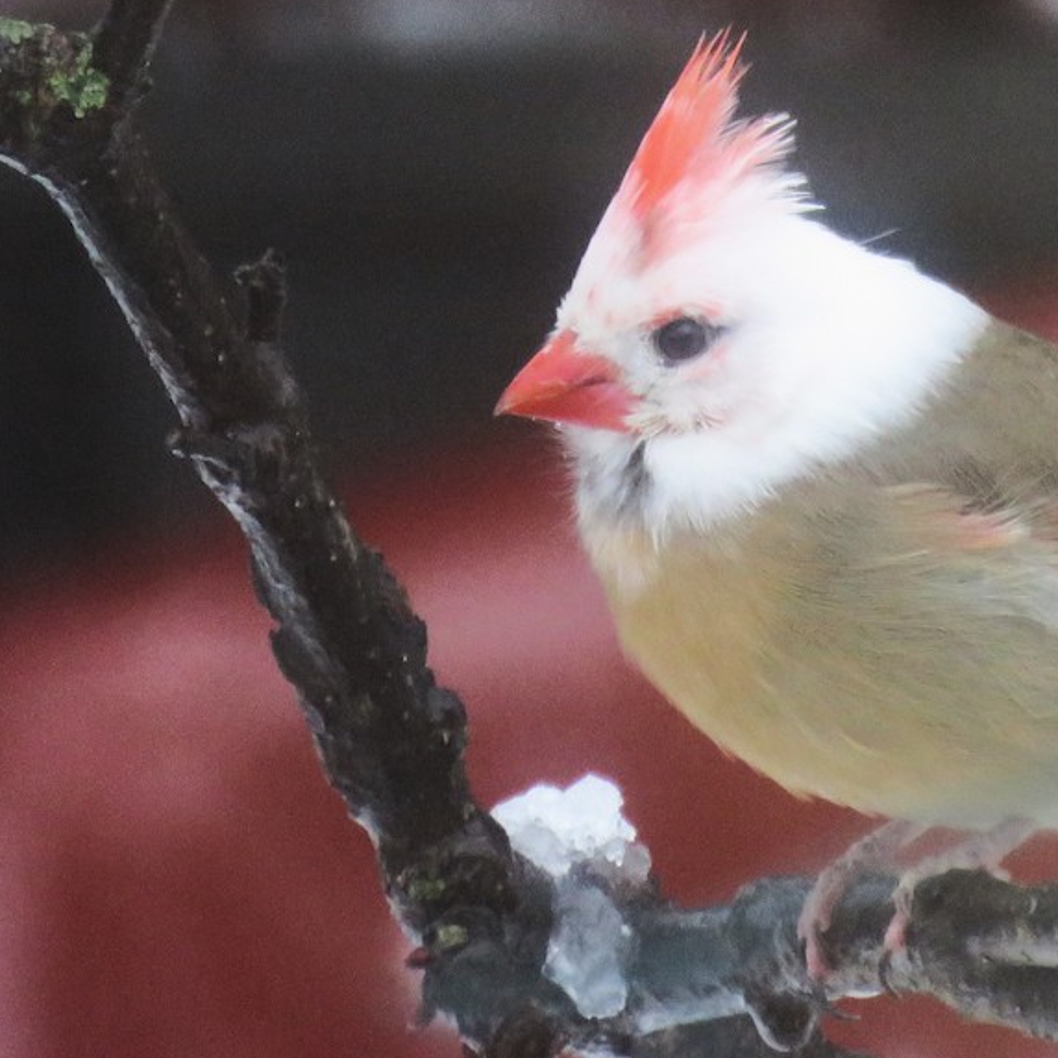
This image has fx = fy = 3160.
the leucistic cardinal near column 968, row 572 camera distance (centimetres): 40.7
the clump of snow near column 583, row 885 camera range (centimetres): 39.9
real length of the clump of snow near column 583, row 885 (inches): 1.2
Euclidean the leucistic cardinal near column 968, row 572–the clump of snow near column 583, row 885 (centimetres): 6.3
